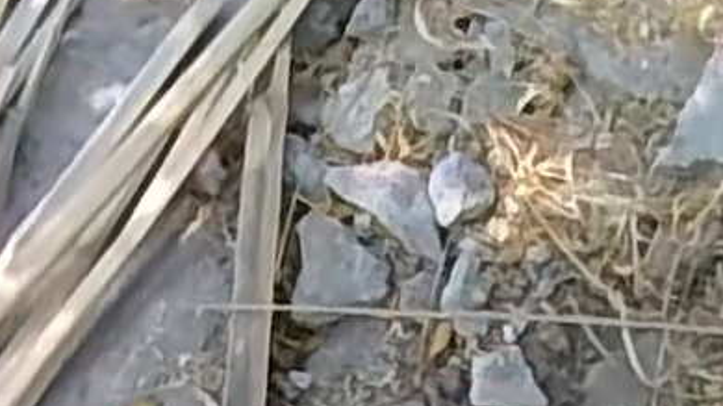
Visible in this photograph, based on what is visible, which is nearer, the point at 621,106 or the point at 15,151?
the point at 621,106

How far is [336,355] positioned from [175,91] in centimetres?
30.0

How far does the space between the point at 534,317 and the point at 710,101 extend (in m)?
0.229

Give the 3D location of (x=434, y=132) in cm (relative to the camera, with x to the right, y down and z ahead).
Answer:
(6.4, -6.1, 107.3)

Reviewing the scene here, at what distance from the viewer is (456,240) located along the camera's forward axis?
1012 mm

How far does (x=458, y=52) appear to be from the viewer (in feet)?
3.637

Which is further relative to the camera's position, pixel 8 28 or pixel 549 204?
pixel 8 28

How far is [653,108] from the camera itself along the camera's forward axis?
1.035m

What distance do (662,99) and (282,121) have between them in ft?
1.073

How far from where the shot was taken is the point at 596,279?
3.299 feet

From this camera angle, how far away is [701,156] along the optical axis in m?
0.986

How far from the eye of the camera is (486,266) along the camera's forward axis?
3.274ft

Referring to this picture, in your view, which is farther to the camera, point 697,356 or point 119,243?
point 119,243

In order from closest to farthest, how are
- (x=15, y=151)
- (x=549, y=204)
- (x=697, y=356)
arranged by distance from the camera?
(x=697, y=356) → (x=549, y=204) → (x=15, y=151)

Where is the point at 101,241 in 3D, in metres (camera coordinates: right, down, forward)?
(-0.219, 0.033, 1.063)

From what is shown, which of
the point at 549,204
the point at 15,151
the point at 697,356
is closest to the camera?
the point at 697,356

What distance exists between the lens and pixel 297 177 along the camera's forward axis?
1062mm

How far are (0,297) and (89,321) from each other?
3.09 inches

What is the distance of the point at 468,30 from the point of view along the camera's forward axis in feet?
3.676

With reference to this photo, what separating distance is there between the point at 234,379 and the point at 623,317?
30.7 centimetres

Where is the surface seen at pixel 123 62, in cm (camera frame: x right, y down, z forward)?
(-23.5, -14.0, 124.6)

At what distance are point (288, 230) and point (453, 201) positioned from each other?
0.458 feet

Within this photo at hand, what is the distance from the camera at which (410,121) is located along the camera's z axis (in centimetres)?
107.7
